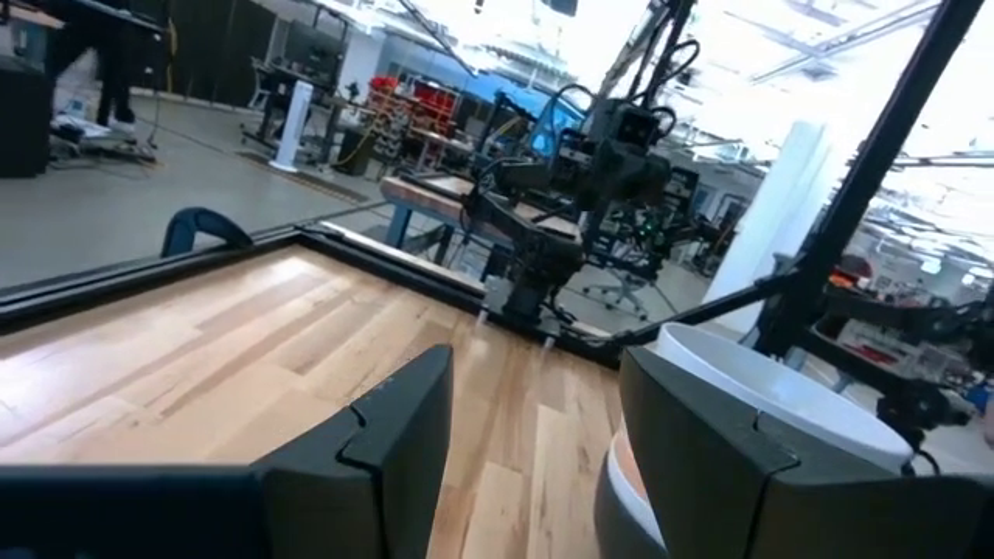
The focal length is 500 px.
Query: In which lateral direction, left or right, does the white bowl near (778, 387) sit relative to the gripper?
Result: Right.
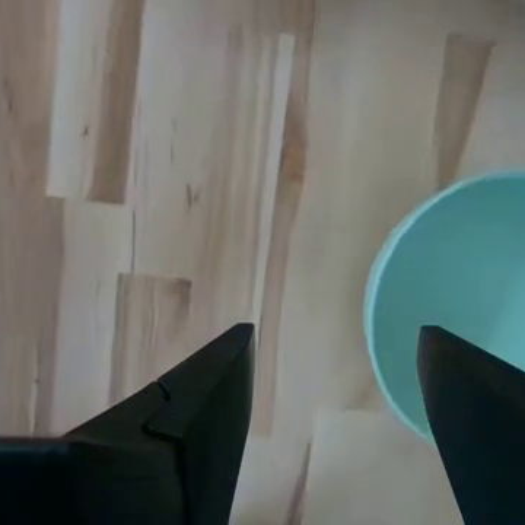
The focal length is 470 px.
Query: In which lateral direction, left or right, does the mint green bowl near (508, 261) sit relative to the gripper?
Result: Right.
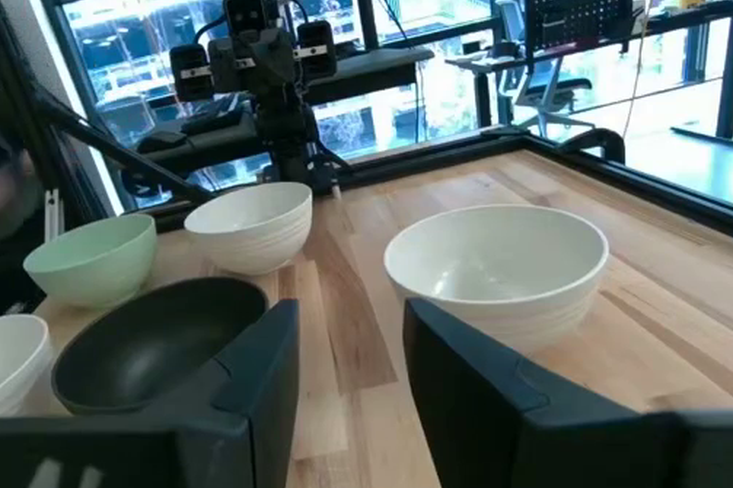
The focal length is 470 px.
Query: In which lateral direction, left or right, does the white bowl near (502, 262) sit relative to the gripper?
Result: Right.
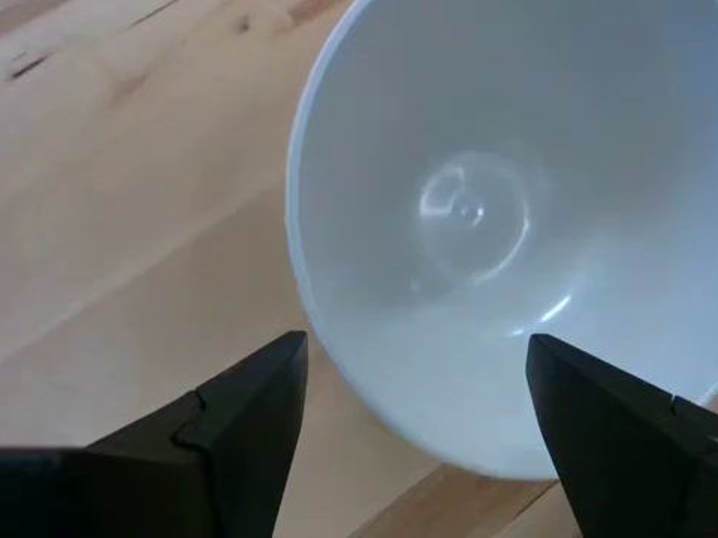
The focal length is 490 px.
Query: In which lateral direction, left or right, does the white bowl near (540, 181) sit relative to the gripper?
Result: Right.
